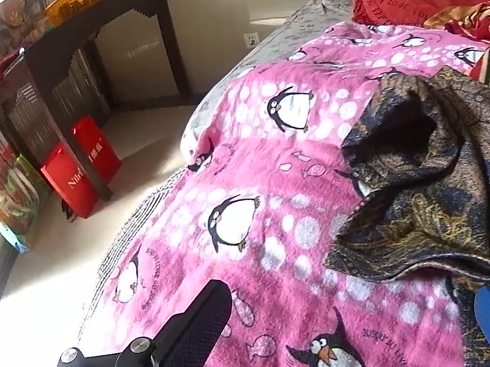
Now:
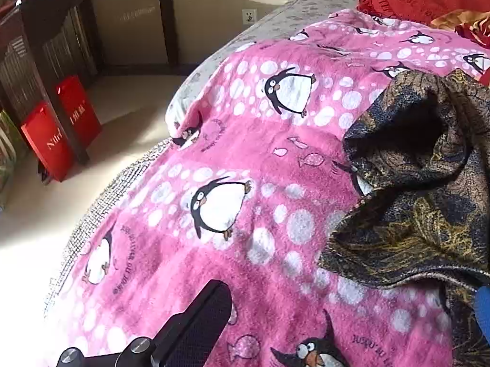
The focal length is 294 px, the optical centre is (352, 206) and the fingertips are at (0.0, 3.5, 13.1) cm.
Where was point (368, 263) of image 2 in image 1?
[371, 260]
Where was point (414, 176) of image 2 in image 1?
[410, 174]
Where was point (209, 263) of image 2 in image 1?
[226, 273]
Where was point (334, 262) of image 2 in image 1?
[339, 262]
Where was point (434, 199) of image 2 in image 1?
[431, 193]
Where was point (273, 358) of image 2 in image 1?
[288, 355]
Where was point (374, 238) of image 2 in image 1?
[377, 236]
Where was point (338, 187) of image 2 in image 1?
[340, 193]
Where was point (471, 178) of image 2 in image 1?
[466, 169]
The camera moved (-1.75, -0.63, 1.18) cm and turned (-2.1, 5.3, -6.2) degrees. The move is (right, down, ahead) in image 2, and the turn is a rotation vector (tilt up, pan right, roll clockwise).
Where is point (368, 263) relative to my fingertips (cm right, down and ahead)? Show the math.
In image 1: (371, 260)
Lens distortion: small
With the camera's turn undone = (371, 260) rotated by (2.1, -5.3, 6.2) degrees = (338, 249)
Shift in x = 338 - 368 = -30 px
Pixels from centre = 338 - 352 = -14 px
Depth = (focal length * move right - pixels from centre * move ahead) / shift = (294 * (-1.75) - (-14) * 1.18) / (-30) = (-514.5 - (-16.52)) / (-30) = -497.98 / (-30) = 16.6 cm
Right of the camera = (x - centre x) * depth / focal length = (368 - 352) * 16.6 / 294 = 0.9 cm
Down from the camera = (y - centre y) * depth / focal length = (263 - 206) * 16.6 / 294 = 3.2 cm
From the fingertips = (right, down, depth) - fingertips = (0.9, 3.2, 16.6) - (0.0, 3.5, 13.1) = (0.9, -0.3, 3.5) cm
Between the fingers? no
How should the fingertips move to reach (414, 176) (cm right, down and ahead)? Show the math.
In image 1: (410, 174)
Lens distortion: small
With the camera's turn undone = (410, 174) rotated by (2.1, -5.3, 6.2) degrees = (386, 169)
Shift in x = 386 - 414 = -28 px
Pixels from centre = 386 - 352 = 34 px
Depth = (focal length * move right - pixels from centre * move ahead) / shift = (294 * (-1.75) - 34 * 1.18) / (-28) = (-514.5 - 40.12) / (-28) = -554.62 / (-28) = 19.8 cm
Right of the camera = (x - centre x) * depth / focal length = (414 - 352) * 19.8 / 294 = 4.2 cm
Down from the camera = (y - centre y) * depth / focal length = (176 - 206) * 19.8 / 294 = -2.0 cm
From the fingertips = (right, down, depth) - fingertips = (4.2, -2.0, 19.8) - (0.0, 3.5, 13.1) = (4.2, -5.5, 6.7) cm
Between the fingers? no
